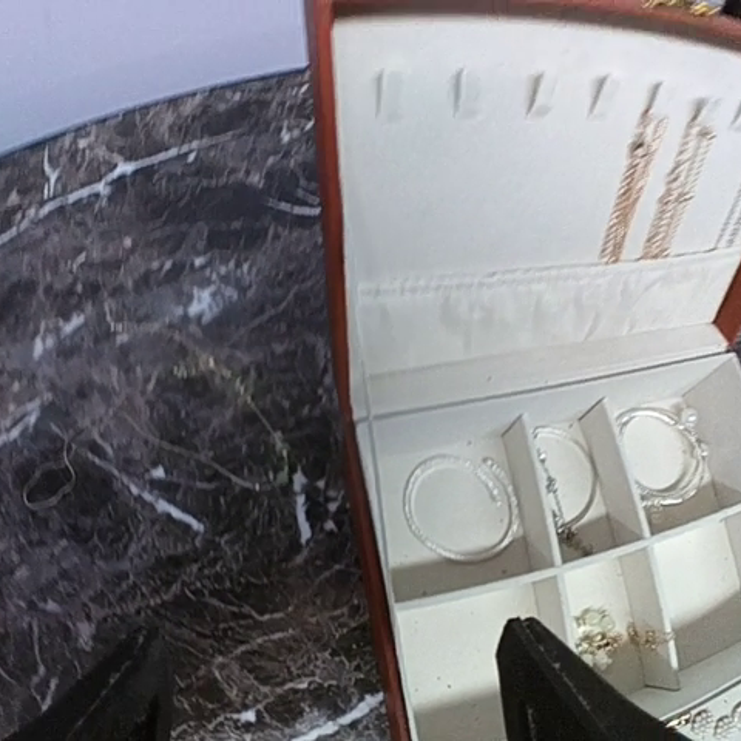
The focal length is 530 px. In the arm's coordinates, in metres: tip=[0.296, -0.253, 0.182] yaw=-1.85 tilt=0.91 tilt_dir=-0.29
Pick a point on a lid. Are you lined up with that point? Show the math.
Lid: pixel (562, 196)
Where the gripper would land, going straight down: (333, 640)
Gap right in the picture ≈ 0.090 m
Gap up in the picture ≈ 0.147 m
Picture right, in the arm's axes = (cos(yaw), sin(yaw)) = (cos(-1.85), sin(-1.85)) = (-0.276, -0.961)
Picture up, in the arm's axes = (-sin(yaw), cos(yaw)) = (0.961, -0.276)
Move = gap right × picture right + gap up × picture up = 0.090 × (-0.276, -0.961) + 0.147 × (0.961, -0.276) = (0.116, -0.127) m
Target = tip + move = (0.296, -0.253) + (0.116, -0.127) = (0.412, -0.380) m
Distance to move = √(0.116² + (-0.127)²) = 0.172 m
Lined up (within 0.02 m)? 0.172 ≥ 0.02, so no
